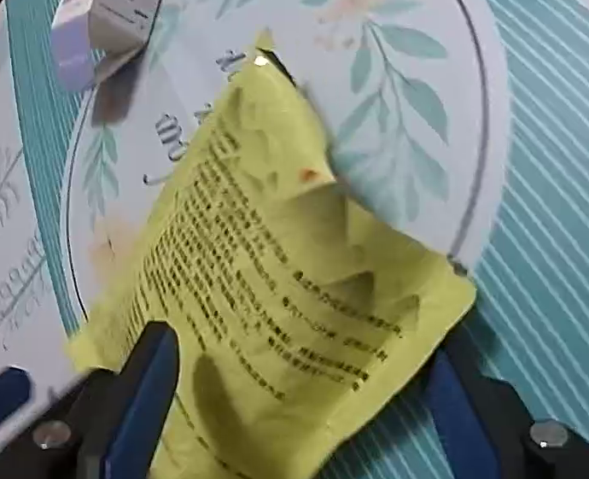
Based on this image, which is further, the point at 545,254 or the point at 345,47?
the point at 345,47

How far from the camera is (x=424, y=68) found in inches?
5.38

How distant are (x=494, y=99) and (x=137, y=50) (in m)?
0.161

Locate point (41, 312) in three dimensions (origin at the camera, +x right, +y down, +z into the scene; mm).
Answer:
(-123, 38, 232)

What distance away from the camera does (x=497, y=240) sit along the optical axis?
0.120 meters

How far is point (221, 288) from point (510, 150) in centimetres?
8.1

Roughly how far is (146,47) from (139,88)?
0.020 meters

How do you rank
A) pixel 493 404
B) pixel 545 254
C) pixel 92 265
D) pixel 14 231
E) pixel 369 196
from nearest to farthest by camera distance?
pixel 493 404
pixel 545 254
pixel 369 196
pixel 92 265
pixel 14 231

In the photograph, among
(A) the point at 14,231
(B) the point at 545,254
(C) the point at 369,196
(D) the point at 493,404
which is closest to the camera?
(D) the point at 493,404

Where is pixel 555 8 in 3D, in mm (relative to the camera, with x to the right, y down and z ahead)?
(69, -60, 116)

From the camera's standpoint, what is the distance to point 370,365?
11.9 centimetres

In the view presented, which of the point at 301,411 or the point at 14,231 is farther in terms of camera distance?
the point at 14,231

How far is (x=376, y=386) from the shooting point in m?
0.117

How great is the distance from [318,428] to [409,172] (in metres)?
0.070

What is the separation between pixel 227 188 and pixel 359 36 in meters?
0.064

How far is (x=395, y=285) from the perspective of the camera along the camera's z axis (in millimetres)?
114

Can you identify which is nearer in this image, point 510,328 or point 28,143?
point 510,328

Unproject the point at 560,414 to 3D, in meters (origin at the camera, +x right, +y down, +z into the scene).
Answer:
(0.061, 0.041, 0.104)

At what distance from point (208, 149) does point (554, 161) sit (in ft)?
0.300

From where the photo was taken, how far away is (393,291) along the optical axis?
0.114m

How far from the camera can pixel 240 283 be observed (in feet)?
0.424

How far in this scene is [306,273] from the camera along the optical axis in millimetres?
119

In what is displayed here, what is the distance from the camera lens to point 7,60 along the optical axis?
0.317 m
